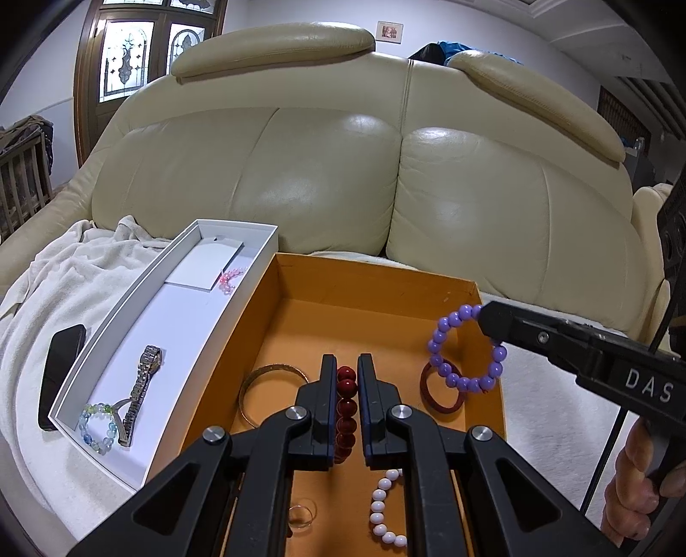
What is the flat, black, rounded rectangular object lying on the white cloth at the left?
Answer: A mobile phone
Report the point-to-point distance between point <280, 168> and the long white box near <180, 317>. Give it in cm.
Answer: approximately 25.9 cm
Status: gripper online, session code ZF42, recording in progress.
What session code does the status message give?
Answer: ZF42
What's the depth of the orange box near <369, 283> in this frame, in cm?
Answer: approximately 25.8 cm
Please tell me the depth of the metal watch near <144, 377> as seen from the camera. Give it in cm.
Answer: approximately 18.7 cm
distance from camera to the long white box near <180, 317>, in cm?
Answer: approximately 25.5 cm
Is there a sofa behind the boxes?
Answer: Yes, there is a sofa behind the boxes.
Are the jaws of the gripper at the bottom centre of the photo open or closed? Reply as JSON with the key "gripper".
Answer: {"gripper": "closed"}
